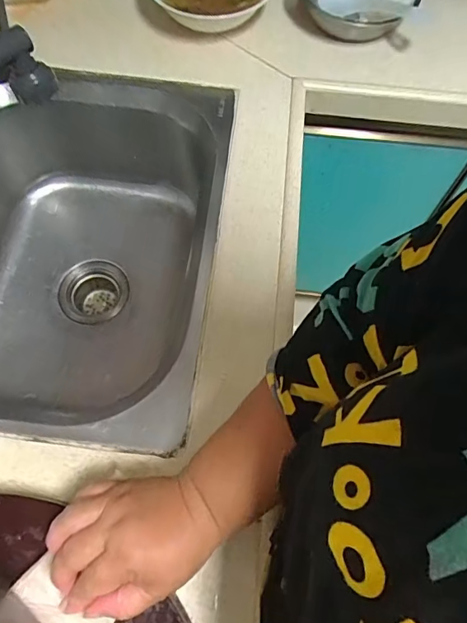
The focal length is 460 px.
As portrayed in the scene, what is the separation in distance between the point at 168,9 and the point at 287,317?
1.636 ft

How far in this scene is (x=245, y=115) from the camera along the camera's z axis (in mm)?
610

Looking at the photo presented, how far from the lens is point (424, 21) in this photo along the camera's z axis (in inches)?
28.11

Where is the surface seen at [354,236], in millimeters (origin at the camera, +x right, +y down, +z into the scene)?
(260, -161, 991)

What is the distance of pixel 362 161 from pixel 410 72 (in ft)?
0.59

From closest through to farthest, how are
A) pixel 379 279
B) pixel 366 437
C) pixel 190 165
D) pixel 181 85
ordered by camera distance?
1. pixel 366 437
2. pixel 379 279
3. pixel 181 85
4. pixel 190 165

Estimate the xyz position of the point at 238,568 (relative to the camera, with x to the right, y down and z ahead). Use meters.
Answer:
(0.004, 0.224, 0.415)

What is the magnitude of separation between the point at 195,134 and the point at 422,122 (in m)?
0.35

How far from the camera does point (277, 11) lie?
0.70 meters

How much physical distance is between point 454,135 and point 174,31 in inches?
18.69

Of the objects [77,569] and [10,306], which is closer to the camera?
[77,569]

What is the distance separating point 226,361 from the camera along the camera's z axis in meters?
0.49

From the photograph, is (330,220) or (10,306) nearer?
(10,306)

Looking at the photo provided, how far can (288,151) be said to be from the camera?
1.980 feet

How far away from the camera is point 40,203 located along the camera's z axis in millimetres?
793

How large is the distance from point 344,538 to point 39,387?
1.874 feet

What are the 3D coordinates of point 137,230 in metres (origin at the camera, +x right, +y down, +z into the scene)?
(-0.166, -0.140, 0.791)

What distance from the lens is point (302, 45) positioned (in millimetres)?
696

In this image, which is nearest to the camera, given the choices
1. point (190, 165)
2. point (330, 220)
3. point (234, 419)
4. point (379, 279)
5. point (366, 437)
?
point (366, 437)

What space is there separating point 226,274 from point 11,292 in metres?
0.42

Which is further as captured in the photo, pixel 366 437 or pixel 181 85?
pixel 181 85

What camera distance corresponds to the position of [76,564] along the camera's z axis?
1.081ft

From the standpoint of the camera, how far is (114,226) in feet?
2.62
